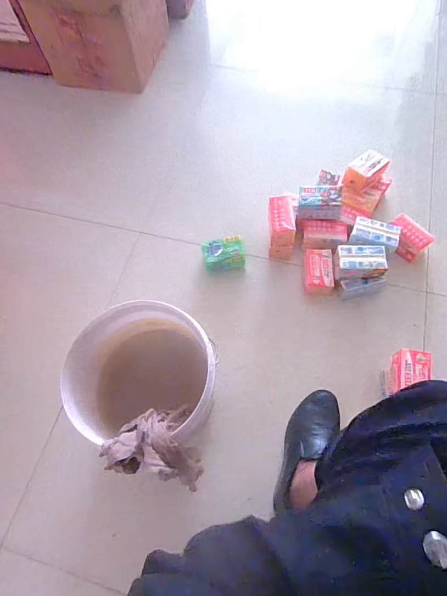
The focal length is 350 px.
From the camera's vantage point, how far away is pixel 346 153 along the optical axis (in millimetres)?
1169

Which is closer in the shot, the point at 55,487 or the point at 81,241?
the point at 55,487

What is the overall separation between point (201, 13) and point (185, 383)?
149.3cm

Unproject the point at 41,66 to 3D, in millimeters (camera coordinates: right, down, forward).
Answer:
(-670, -852, 1294)

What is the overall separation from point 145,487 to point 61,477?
7.58 inches

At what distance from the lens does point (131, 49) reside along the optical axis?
3.628 feet

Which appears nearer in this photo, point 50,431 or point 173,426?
point 173,426

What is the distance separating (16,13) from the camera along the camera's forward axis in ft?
3.571

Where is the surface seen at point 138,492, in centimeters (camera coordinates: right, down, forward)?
(-18.6, 42.5, 76.7)

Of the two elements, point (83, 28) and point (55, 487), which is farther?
point (83, 28)

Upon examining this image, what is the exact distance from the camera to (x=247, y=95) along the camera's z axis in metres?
1.289

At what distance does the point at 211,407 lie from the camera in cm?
82.8

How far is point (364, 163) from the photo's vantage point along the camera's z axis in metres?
0.916

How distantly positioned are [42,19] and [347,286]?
1.231m

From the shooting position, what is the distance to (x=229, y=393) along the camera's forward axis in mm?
869

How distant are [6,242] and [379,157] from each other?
3.514ft

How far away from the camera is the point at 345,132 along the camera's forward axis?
3.816ft

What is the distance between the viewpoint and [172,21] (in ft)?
4.458

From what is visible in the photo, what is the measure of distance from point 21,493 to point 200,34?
170.3 cm

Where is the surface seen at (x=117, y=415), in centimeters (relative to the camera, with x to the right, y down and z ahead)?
(-21.4, 23.7, 70.9)

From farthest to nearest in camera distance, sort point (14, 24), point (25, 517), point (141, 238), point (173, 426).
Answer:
1. point (14, 24)
2. point (141, 238)
3. point (25, 517)
4. point (173, 426)

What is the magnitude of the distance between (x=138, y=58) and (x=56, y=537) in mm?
1351

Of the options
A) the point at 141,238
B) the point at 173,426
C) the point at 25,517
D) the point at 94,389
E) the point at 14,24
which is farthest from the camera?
the point at 14,24
